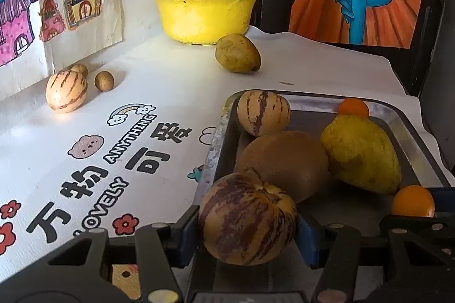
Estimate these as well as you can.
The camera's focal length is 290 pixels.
Operator: With respect to the small round fruit @ <412, 201>, what is the relative position of the yellow bowl @ <202, 21> along the camera's left/right, up/down and forward/back axes?
A: 18.0 cm to the right, 24.1 cm down and 28.0 cm forward
B: 18.0 cm to the left, 24.1 cm up and 28.0 cm forward
C: 18.0 cm to the left, 24.1 cm down and 28.0 cm forward
D: 18.0 cm to the right, 24.1 cm up and 28.0 cm forward
Robot: B
Operator: Is the striped fruit @ <248, 219> too wide to grasp if the fingers open to 10 cm?
A: Yes
B: No
Robot: B
Operator: In relation to the small round fruit @ <412, 201>, is the striped fruit @ <248, 219> right or left in the image?
A: right
B: left
Robot: B
Operator: Look at the yellow bowl @ <202, 21>. Is the striped fruit @ <248, 219> farther from the camera than that, or closer?
A: closer
B: farther
Robot: A
